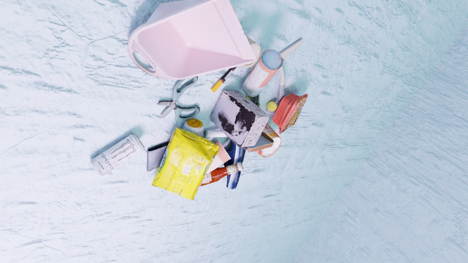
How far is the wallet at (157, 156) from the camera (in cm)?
112.7
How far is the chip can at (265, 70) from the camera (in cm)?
107.2
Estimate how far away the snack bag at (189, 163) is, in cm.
109.4
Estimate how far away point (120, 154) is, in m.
0.938
